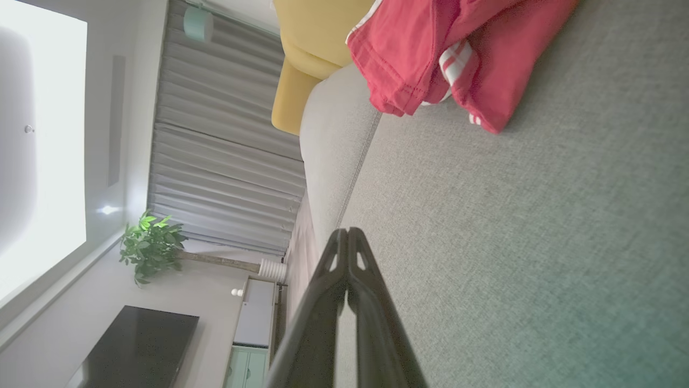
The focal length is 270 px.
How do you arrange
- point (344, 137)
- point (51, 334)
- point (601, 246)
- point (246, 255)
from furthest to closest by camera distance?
point (246, 255)
point (51, 334)
point (344, 137)
point (601, 246)

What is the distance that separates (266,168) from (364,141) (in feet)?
11.26

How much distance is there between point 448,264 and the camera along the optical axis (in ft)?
0.57

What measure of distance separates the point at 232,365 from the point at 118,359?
37.89 inches

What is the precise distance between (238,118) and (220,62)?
2.203 ft

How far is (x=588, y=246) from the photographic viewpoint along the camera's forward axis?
0.11 meters

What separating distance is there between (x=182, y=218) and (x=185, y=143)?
1.09 meters

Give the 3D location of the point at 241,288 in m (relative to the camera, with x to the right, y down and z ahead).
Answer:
(-1.331, 0.936, 3.401)

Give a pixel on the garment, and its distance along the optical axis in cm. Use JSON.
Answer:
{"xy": [446, 54], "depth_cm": 15.1}

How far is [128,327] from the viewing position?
7.875 feet

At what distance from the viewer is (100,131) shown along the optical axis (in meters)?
2.83

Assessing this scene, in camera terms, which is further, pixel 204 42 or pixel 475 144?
pixel 204 42

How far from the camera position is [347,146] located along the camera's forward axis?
0.62 m

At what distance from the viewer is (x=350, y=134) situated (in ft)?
2.02

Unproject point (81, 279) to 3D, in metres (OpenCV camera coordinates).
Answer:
(-2.836, 0.685, 2.743)

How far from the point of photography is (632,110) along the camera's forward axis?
3.98 inches

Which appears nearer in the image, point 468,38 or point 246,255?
point 468,38

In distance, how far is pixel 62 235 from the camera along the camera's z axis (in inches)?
100.33
